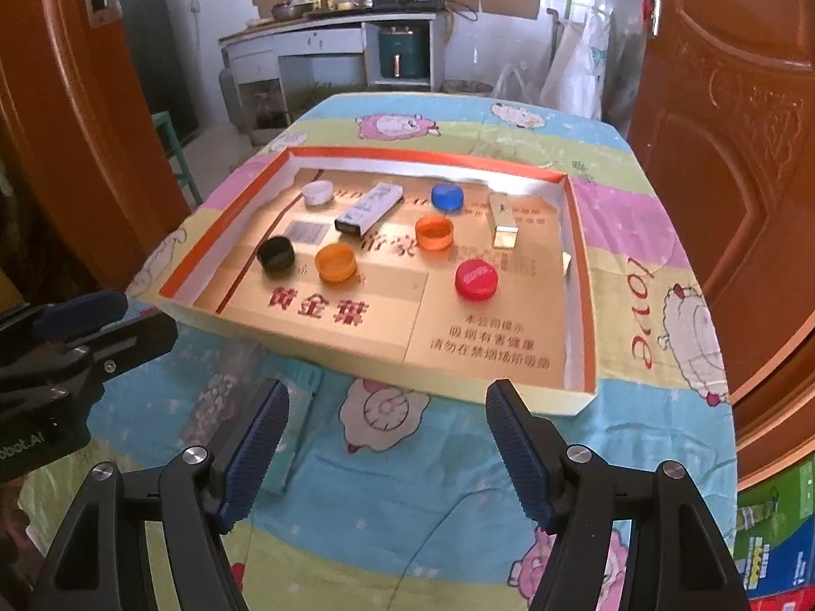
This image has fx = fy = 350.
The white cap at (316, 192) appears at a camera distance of 12.4 inches.
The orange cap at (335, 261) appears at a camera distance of 10.0 inches.
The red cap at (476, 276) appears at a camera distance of 9.0 inches.
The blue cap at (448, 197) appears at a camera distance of 11.8 inches.
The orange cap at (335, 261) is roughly 1.2 inches across.
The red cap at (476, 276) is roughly 1.2 inches across.
